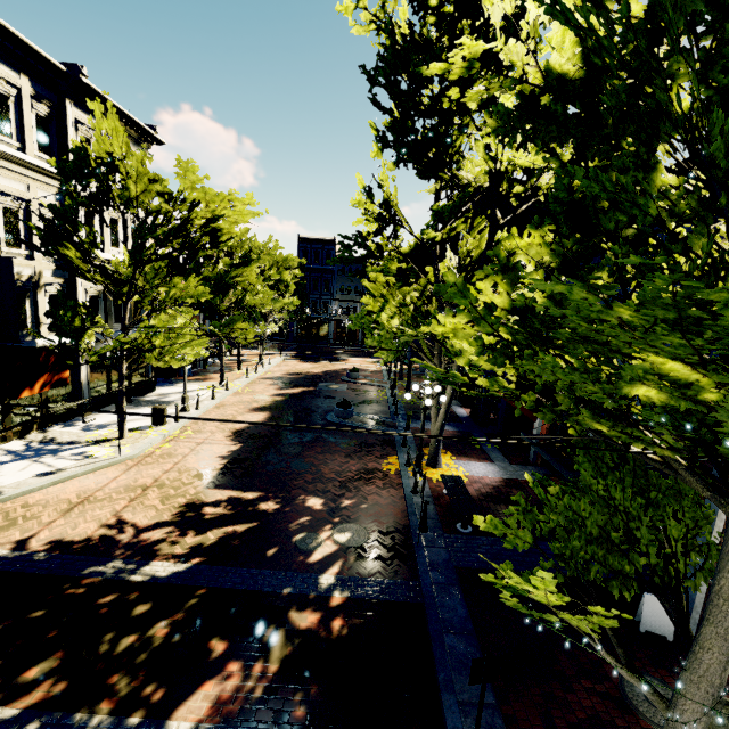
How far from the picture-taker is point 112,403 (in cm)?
1867

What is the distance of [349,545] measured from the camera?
9.54 metres

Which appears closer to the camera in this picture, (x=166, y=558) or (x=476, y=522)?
(x=476, y=522)

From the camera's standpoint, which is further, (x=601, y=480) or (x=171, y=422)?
(x=171, y=422)

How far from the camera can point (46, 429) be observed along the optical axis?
1500cm

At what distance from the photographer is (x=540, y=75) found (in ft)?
13.1

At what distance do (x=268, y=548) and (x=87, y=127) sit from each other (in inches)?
741

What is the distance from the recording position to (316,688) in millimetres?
5977

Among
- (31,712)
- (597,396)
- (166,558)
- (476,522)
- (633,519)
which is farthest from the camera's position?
(166,558)

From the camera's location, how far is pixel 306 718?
5.55 meters

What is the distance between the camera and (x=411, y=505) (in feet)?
37.4

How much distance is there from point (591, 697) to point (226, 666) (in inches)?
242

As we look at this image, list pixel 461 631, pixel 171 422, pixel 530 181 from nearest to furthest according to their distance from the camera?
pixel 461 631 < pixel 530 181 < pixel 171 422

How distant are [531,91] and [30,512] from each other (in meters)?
14.1

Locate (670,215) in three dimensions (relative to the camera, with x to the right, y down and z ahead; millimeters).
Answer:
(2430, -1181, 2896)

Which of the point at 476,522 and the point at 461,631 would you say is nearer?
the point at 476,522

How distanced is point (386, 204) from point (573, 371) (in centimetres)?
1253

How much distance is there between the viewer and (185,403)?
18312 millimetres

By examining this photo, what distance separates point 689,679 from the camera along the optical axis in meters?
3.55

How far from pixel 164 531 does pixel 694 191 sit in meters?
11.8

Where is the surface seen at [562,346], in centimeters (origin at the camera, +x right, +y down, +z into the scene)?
(173, -15, 319)

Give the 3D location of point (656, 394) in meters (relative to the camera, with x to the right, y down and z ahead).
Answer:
(2.22, 0.23, 2.77)

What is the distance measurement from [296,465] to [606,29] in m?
13.7
